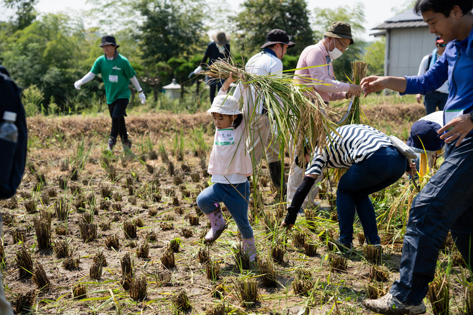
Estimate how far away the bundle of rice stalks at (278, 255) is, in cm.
311.9
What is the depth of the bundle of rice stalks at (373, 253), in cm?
305.1
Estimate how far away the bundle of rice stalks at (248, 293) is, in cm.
253.5
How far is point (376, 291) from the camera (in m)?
2.529
